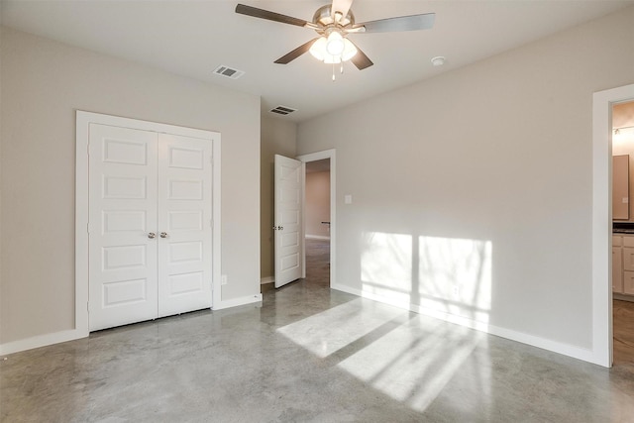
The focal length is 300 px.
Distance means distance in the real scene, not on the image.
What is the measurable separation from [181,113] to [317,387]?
129 inches

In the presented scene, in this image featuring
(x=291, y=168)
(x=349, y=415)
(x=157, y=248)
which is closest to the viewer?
(x=349, y=415)

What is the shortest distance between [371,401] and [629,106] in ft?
17.5

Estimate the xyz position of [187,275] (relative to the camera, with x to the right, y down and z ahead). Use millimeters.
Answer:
(-1567, 780, 3666)

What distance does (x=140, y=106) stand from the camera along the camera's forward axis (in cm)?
334

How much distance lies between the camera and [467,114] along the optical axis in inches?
131

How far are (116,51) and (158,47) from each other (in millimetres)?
468

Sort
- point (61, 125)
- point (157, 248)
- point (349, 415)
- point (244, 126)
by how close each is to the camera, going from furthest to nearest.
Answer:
point (244, 126) > point (157, 248) > point (61, 125) > point (349, 415)

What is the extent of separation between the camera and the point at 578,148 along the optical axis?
260cm

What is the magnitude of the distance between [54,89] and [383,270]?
13.6 ft

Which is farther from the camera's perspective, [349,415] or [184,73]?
[184,73]

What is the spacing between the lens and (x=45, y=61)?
2.83 meters

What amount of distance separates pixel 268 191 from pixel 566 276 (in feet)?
13.4

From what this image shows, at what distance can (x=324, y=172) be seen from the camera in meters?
12.0

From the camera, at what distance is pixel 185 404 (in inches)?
78.2

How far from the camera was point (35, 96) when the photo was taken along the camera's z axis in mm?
2781

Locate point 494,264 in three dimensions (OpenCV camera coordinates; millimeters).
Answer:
(1816, 536, 3090)

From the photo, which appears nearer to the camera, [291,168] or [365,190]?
[365,190]

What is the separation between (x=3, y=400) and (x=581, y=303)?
4.39 metres

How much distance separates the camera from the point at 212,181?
384 centimetres

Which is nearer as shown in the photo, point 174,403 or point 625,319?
point 174,403

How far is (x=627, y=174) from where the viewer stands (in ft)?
14.3

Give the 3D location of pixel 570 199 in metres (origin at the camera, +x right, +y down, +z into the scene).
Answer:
(2.21, -0.10, 2.64)
